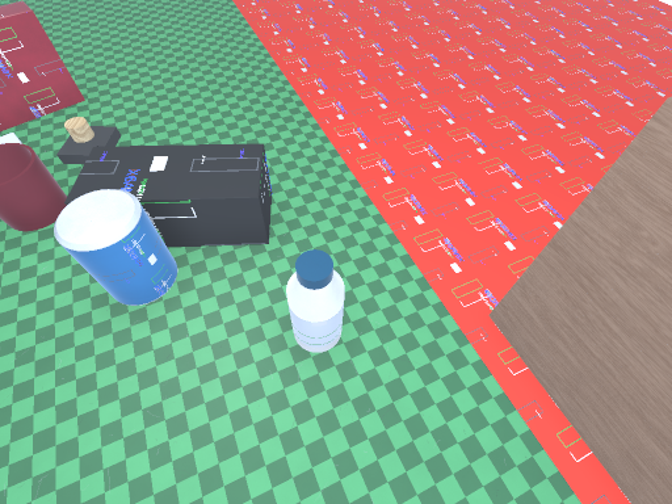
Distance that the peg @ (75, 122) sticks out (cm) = 2.4
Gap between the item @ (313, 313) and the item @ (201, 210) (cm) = 10.3
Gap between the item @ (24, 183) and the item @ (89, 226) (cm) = 12.2
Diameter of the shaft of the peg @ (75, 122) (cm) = 2.9
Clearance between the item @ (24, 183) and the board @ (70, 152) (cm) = 5.3
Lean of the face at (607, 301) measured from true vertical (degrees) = 0
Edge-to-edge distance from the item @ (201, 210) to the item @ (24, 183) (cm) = 6.5
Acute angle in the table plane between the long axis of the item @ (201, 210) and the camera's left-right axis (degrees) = 3
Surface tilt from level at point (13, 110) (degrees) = 90
